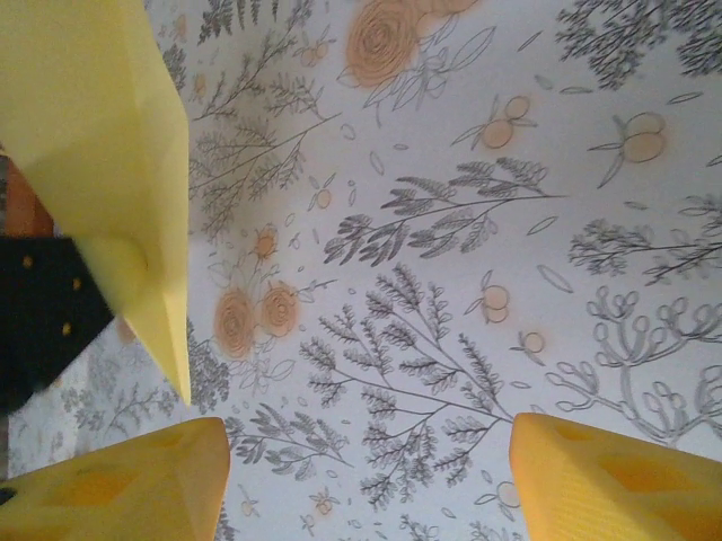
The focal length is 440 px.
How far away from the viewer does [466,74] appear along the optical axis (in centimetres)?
17.1

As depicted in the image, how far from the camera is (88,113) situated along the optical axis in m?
0.187

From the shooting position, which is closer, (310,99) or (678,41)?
(678,41)

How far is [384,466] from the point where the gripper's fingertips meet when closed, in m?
0.107

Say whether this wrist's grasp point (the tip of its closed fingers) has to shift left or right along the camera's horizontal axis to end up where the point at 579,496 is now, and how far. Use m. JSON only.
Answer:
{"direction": "right", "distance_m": 0.032}

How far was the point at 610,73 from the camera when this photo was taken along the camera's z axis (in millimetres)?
139

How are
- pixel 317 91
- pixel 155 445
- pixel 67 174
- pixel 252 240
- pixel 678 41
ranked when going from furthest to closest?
pixel 252 240 → pixel 317 91 → pixel 67 174 → pixel 678 41 → pixel 155 445

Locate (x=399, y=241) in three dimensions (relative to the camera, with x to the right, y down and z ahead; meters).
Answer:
(0.015, -0.012, 0.188)

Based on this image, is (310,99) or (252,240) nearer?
(310,99)

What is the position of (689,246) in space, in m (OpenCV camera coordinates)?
(0.093, -0.007, 0.125)

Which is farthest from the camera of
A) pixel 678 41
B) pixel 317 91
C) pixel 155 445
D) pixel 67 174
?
pixel 317 91

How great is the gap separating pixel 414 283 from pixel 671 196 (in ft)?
0.303

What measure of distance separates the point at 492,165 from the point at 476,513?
12.9cm

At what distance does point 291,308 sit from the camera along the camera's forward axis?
0.230 metres

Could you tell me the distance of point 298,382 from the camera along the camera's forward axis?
224 mm

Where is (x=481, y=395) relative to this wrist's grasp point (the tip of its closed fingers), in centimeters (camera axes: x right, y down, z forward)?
(4.2, 1.1, 6.9)

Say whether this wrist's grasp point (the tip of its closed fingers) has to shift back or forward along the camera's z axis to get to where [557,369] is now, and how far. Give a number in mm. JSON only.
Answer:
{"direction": "forward", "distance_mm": 53}

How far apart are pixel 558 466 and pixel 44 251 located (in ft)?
0.562

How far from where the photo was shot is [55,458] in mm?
449

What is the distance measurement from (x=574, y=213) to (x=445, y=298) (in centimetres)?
5.6

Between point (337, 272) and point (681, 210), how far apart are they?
135 millimetres

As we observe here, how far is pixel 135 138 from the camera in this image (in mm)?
191

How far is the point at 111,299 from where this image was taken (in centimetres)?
17.1

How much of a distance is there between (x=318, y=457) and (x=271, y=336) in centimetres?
6.7

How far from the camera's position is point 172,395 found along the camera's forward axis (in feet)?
0.997

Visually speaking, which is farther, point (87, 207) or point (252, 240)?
point (252, 240)

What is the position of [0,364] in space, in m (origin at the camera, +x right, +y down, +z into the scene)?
(-0.121, 0.031, 0.144)
